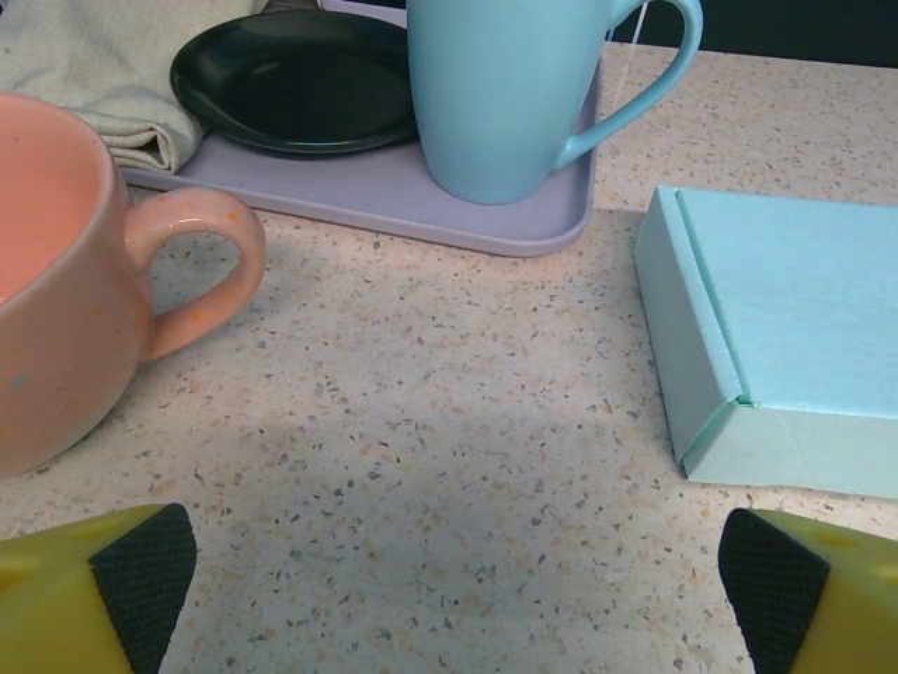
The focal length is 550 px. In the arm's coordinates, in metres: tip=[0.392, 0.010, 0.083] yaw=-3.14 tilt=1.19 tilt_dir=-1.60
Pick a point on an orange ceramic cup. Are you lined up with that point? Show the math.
Orange ceramic cup: at (79, 326)
Where the gripper would land if lowered straight down: (436, 636)
Offset right in the image ≈ -0.091 m
Offset up in the image ≈ 0.052 m
Image right, in the arm's axes = (cos(yaw), sin(yaw)) = (cos(-3.14), sin(-3.14)) = (-1.000, -0.002)
Image up, in the arm's axes = (-sin(yaw), cos(yaw)) = (0.002, -1.000)
Move = offset right × image right + offset up × image up = -0.091 × (-1.000, -0.002) + 0.052 × (0.002, -1.000) = (0.091, -0.052) m
Target = tip + move = (0.392, 0.010) + (0.091, -0.052) = (0.483, -0.042) m
Distance to move = √(0.091² + (-0.052)²) = 0.105 m
Lined up (within 0.02 m)? 0.105 ≥ 0.02, so no
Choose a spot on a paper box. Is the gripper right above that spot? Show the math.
Paper box: at (772, 291)
Where the gripper would land if lowered straight down: (436, 636)
Offset right in the image ≈ 0.107 m
Offset up in the image ≈ 0.095 m
Image right, in the arm's axes = (cos(yaw), sin(yaw)) = (cos(-3.14), sin(-3.14)) = (-1.000, -0.002)
Image up, in the arm's axes = (-sin(yaw), cos(yaw)) = (0.002, -1.000)
Move = offset right × image right + offset up × image up = 0.107 × (-1.000, -0.002) + 0.095 × (0.002, -1.000) = (-0.107, -0.095) m
Target = tip + move = (0.392, 0.010) + (-0.107, -0.095) = (0.285, -0.085) m
Distance to move = √((-0.107)² + (-0.095)²) = 0.143 m
Lined up (within 0.02 m)? 0.143 ≥ 0.02, so no
